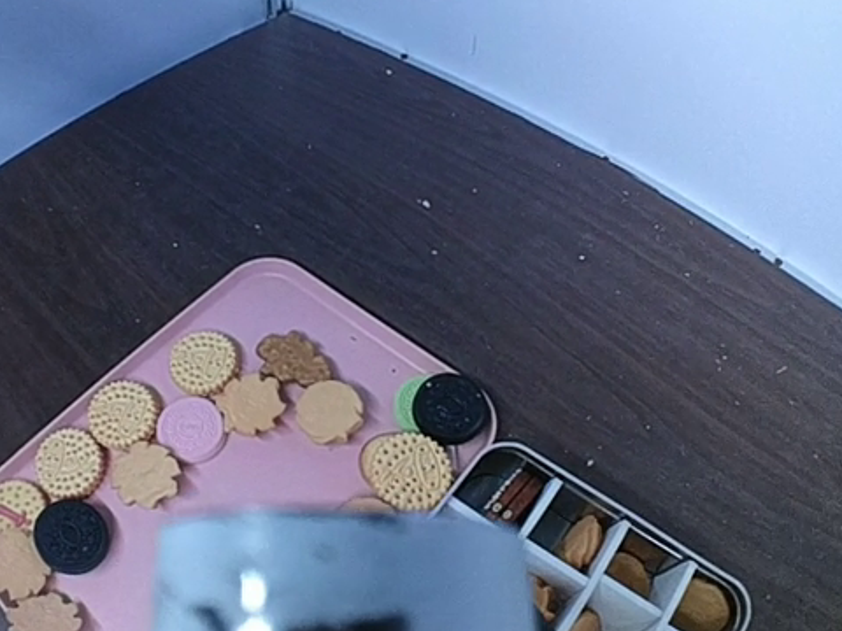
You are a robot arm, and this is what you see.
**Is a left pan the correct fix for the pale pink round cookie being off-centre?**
Yes.

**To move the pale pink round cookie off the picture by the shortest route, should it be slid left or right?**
Left.

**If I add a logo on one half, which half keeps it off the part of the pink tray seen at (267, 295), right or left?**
Right.

